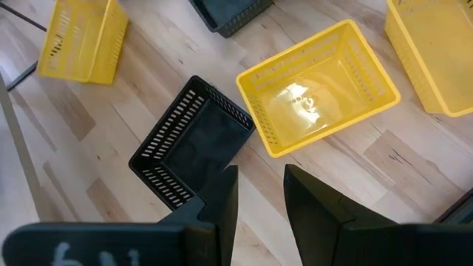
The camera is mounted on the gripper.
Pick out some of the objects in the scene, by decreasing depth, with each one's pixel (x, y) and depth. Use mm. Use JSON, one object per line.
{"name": "yellow plastic basket", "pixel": [83, 43], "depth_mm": 450}
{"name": "black plastic basket", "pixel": [202, 130], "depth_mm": 364}
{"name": "yellow plastic basket", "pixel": [330, 81], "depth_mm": 327}
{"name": "yellow plastic basket", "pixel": [432, 40], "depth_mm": 300}

